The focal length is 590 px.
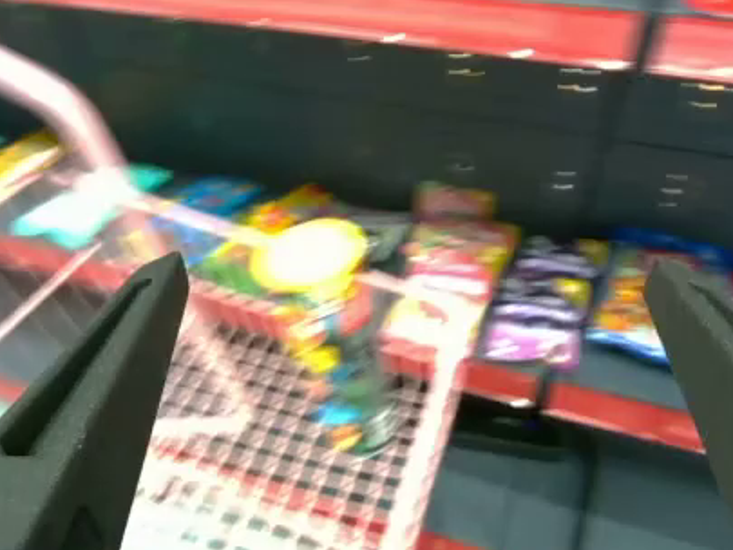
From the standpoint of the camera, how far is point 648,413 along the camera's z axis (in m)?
0.67

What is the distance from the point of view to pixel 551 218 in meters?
0.89

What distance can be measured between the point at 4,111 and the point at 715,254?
1239 mm

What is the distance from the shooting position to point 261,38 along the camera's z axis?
85.4cm

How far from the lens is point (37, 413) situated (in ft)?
0.29

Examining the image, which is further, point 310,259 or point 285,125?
point 285,125

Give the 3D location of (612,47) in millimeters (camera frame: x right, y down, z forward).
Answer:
(183, -168, 440)

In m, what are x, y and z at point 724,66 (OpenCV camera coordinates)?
(0.256, -0.149, 0.419)

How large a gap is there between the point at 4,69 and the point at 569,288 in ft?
2.20

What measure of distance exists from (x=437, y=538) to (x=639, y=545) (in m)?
0.33

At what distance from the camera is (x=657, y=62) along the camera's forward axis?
43.2 cm

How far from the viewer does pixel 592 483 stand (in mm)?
997

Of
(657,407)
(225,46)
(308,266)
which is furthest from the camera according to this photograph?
(225,46)

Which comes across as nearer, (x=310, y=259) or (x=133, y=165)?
(x=310, y=259)

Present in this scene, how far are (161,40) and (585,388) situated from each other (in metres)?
0.78

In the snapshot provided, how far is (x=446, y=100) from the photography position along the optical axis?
2.725 feet

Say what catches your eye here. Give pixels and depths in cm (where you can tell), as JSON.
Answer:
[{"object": "cart", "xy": [270, 440]}, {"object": "can", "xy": [332, 330], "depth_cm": 42.3}]

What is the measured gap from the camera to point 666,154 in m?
0.78
